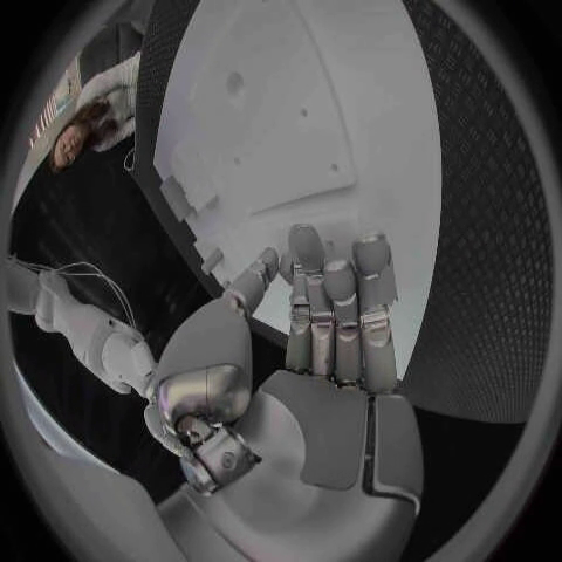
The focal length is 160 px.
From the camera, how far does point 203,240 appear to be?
27.6 centimetres

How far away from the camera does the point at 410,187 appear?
6.7 cm

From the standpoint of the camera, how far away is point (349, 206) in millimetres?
98

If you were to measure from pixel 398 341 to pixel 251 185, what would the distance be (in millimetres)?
197

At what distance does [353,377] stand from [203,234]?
0.289 meters

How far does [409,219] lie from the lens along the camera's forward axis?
0.254ft

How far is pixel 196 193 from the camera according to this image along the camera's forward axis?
17.1 cm

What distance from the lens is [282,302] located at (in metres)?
0.245

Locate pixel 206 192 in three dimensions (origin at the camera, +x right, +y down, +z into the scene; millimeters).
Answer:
(-91, -83, 163)

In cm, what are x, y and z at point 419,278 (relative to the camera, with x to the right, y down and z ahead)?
(10.3, -0.1, 9.2)

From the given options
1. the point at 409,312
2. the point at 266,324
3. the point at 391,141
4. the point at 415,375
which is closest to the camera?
the point at 391,141

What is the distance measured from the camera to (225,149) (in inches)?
4.63

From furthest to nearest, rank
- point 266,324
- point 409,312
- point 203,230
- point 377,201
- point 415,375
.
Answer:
point 266,324, point 203,230, point 415,375, point 409,312, point 377,201

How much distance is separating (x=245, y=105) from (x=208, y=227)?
182 mm

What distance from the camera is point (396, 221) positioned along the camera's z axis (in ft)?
0.275

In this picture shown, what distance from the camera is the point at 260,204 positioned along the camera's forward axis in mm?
133

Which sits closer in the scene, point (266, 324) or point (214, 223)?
point (214, 223)

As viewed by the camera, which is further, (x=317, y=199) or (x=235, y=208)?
(x=235, y=208)

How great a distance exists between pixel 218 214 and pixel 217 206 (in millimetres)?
11

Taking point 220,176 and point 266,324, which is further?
point 266,324

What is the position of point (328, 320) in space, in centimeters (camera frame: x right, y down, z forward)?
(3.0, 2.1, 10.1)

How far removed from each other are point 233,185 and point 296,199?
0.236ft

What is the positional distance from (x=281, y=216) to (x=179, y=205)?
6.76 inches
